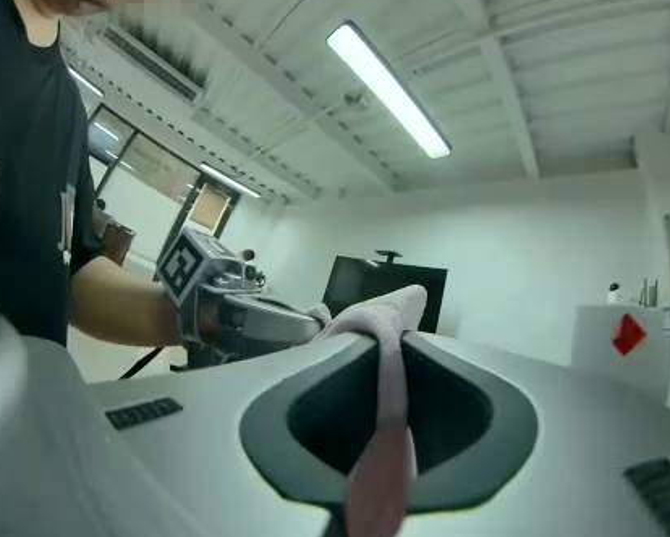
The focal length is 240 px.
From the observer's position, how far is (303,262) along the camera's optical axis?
145.57 inches

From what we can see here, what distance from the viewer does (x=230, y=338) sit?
0.889ft

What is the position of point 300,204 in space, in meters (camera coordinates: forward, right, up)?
(4.478, -0.663, 1.145)

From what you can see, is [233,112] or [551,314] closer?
[551,314]

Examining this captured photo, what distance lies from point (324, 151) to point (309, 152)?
0.266 meters

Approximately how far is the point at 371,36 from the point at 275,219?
4.010 m

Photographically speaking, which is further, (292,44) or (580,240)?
(292,44)

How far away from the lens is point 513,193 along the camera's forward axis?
1.680 meters

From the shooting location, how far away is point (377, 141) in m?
2.255

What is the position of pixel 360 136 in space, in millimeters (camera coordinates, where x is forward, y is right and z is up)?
(2293, 213, 1353)

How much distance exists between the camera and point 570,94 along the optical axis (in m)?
0.848

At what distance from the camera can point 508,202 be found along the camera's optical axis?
5.567 ft

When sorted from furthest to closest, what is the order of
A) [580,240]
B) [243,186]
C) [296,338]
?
[243,186] > [580,240] > [296,338]

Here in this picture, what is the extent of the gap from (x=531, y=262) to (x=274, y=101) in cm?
281.4

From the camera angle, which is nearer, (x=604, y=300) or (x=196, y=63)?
(x=604, y=300)

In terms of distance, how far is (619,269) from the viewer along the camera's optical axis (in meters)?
0.951

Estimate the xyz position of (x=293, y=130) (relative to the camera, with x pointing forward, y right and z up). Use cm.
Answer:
(256.7, -54.0, 154.2)

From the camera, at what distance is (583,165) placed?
1.219 meters

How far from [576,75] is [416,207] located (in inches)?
76.09

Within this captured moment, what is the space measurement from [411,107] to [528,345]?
177.9 centimetres

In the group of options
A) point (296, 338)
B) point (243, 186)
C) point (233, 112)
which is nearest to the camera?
point (296, 338)

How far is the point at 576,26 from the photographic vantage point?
458mm

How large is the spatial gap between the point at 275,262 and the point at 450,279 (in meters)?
3.129
